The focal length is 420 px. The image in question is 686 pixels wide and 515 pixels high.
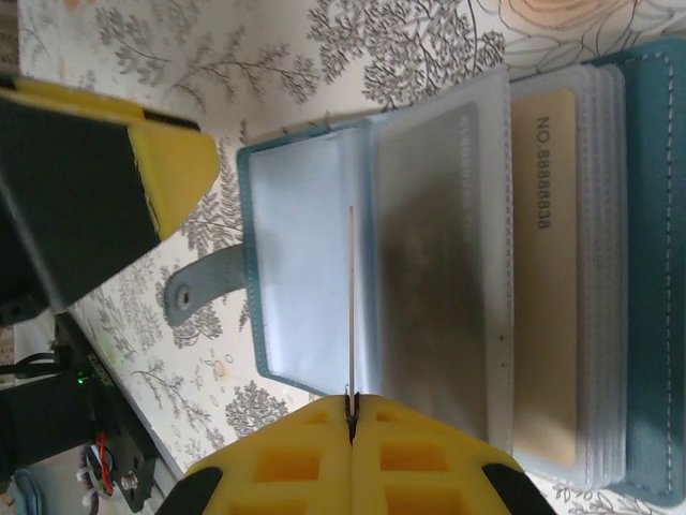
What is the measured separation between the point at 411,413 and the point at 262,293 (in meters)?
0.116

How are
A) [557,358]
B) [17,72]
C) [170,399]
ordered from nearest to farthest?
1. [557,358]
2. [170,399]
3. [17,72]

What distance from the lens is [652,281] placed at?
9.4cm

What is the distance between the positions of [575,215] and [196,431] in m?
0.250

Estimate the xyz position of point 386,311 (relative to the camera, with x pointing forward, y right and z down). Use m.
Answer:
(0.130, 0.012, 0.017)

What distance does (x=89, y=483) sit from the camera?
1.305 feet

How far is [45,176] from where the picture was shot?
0.107 m

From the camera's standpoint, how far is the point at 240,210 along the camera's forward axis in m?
0.187

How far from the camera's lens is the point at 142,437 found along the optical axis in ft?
1.011

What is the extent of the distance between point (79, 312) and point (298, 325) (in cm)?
31.3

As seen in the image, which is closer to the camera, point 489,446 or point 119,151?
point 489,446

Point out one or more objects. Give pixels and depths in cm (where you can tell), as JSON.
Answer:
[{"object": "credit card", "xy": [351, 299]}, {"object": "open card holder", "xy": [311, 268], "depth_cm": 16.2}]

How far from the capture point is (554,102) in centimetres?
9.4

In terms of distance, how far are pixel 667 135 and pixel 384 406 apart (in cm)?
8.4

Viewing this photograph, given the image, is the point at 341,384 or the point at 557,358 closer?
the point at 557,358

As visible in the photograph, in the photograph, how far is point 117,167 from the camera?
116 millimetres

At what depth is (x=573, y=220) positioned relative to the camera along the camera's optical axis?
93mm

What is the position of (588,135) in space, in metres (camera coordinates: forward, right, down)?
(0.092, 0.054, -0.027)
